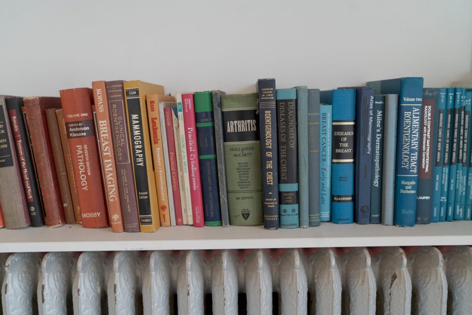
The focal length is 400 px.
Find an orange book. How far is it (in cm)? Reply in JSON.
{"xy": [107, 157], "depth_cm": 74.6}
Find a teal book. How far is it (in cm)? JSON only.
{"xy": [288, 157], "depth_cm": 74.0}
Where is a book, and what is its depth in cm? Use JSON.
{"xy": [121, 155], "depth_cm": 74.4}
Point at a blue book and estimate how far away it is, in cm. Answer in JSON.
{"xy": [405, 144], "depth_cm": 74.0}
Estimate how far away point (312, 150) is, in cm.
74.9
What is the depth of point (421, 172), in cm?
75.1
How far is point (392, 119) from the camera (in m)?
0.740
